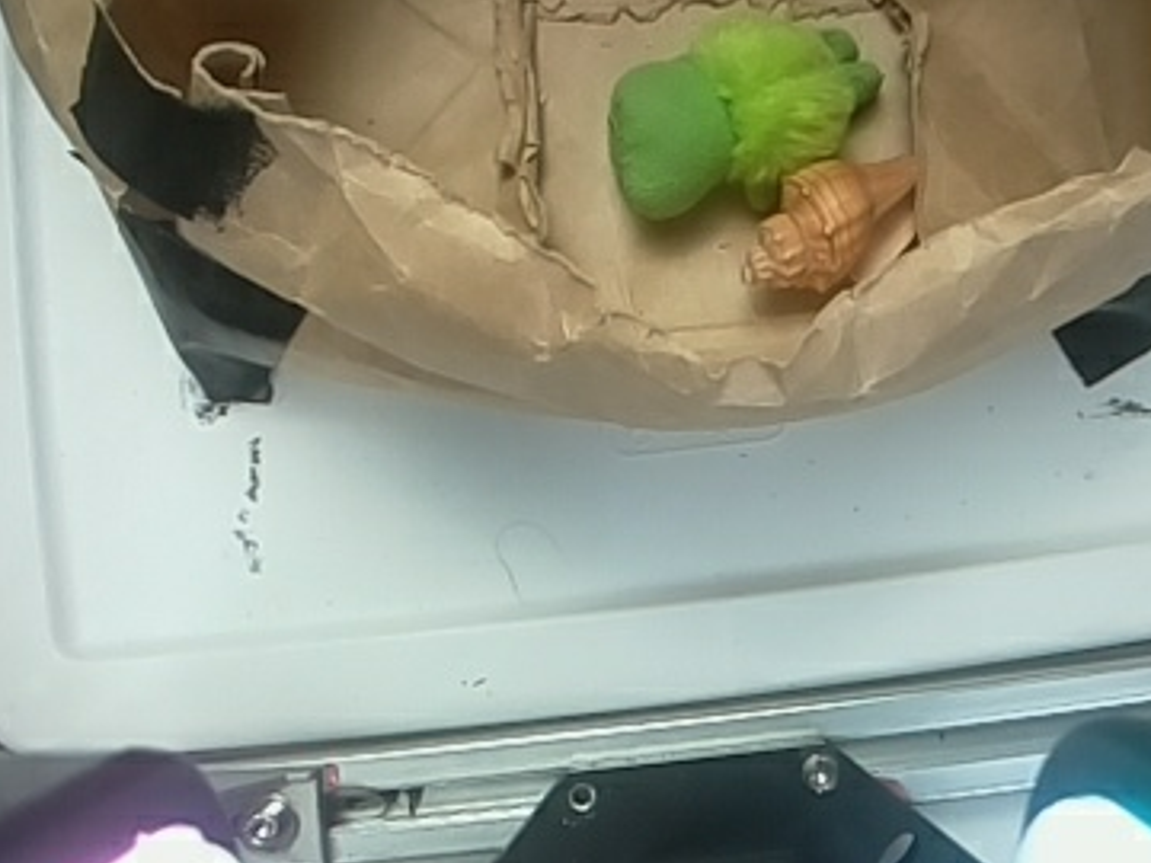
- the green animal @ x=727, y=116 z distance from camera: 25.9 centimetres
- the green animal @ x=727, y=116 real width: 4.2 centimetres
